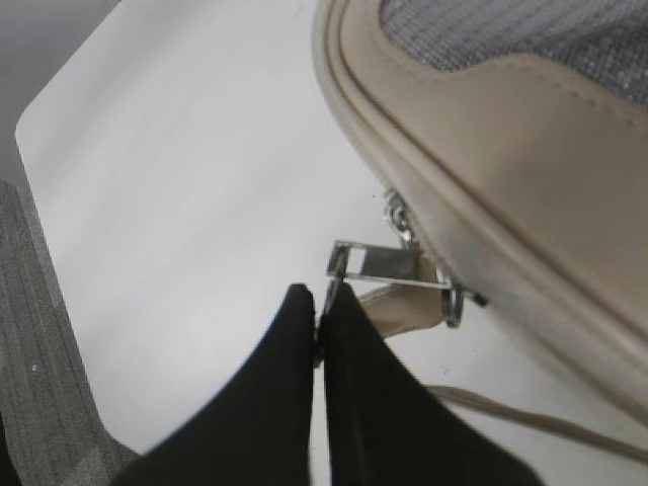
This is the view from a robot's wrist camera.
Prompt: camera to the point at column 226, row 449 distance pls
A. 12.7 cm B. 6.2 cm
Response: B. 6.2 cm

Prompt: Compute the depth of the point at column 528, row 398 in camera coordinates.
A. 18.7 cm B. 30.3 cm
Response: A. 18.7 cm

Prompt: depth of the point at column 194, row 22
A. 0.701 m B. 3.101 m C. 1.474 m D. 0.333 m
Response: D. 0.333 m

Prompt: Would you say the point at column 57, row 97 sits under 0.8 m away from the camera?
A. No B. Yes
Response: B. Yes

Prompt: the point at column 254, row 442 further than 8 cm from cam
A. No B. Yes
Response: A. No

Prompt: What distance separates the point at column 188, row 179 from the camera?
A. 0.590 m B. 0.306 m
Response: B. 0.306 m

